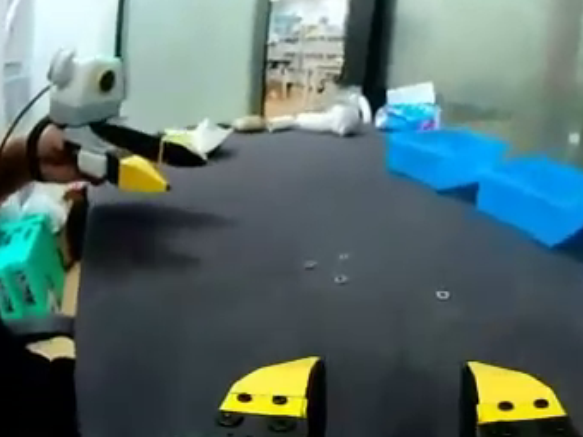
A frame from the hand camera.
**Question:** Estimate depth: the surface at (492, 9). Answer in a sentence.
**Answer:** It's roughly 560 millimeters from the lens.

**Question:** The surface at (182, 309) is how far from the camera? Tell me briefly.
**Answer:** Somewhere near 244 millimeters.

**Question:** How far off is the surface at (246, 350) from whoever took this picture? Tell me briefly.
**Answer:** 210 millimeters, roughly.

